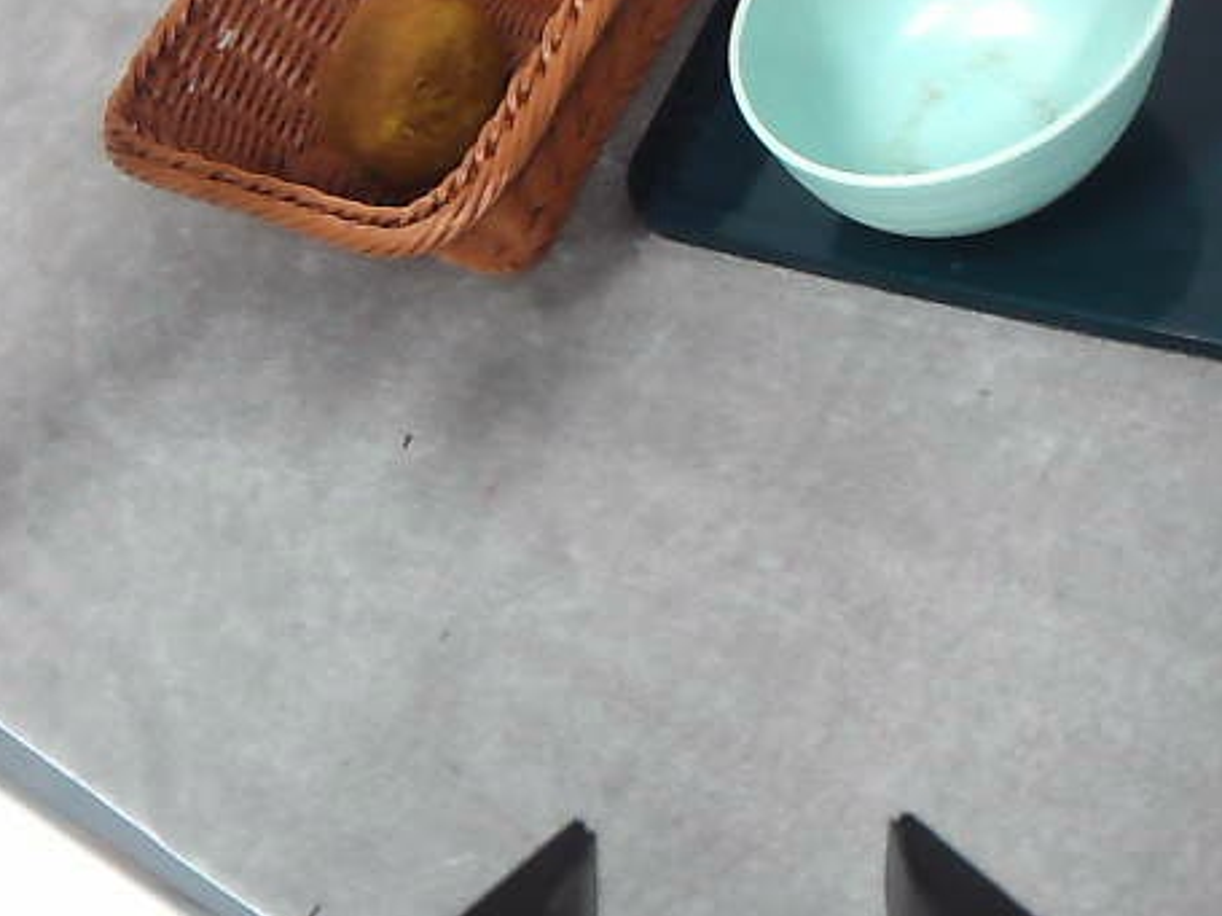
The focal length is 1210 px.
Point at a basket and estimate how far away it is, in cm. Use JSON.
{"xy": [210, 114], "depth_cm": 46.9}
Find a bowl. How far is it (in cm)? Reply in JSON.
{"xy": [938, 76], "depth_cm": 38.2}
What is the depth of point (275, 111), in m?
0.485
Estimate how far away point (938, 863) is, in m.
0.109
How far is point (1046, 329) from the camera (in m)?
0.347
